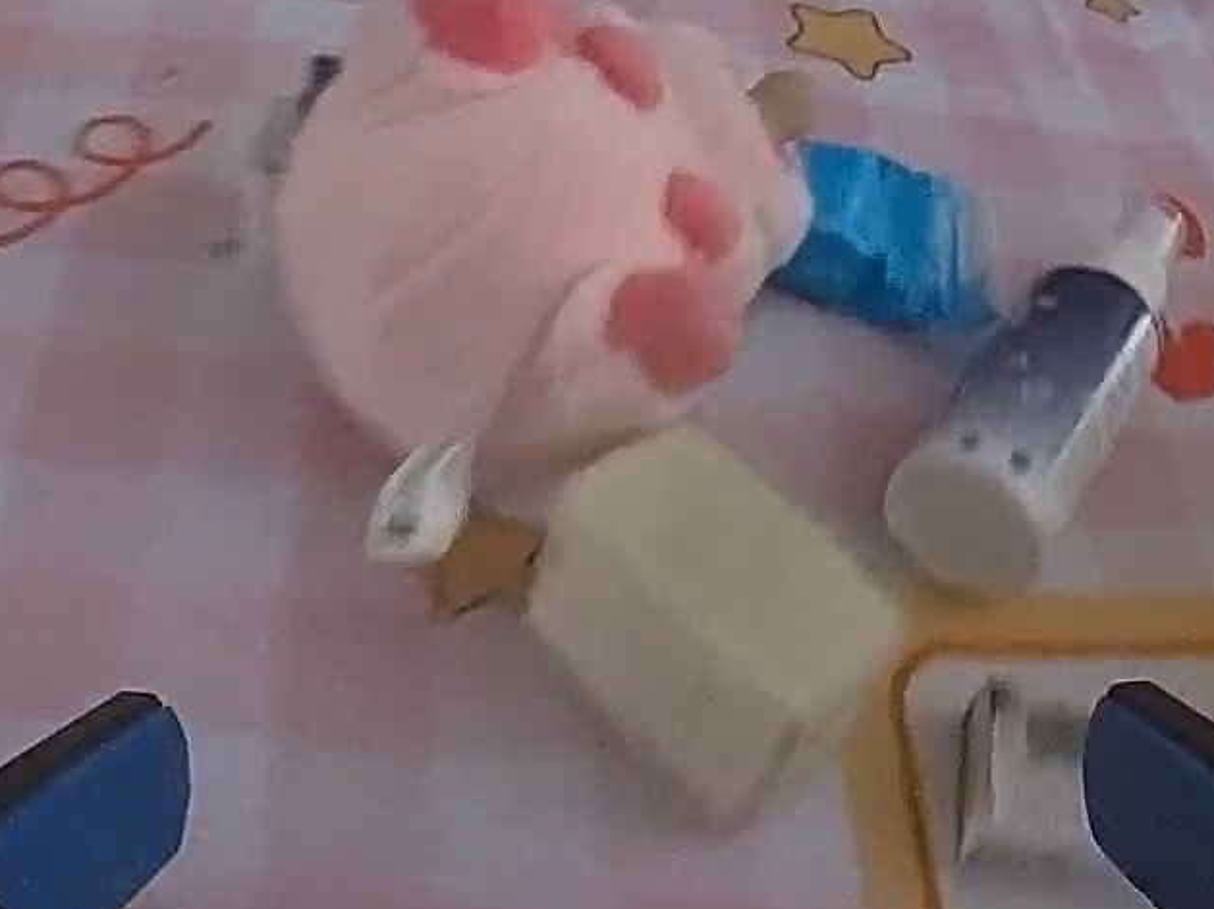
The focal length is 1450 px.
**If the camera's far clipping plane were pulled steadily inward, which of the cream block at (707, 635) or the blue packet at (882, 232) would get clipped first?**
The blue packet

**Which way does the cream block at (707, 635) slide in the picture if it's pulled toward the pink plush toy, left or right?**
Left

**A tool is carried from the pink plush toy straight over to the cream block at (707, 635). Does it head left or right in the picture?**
Right

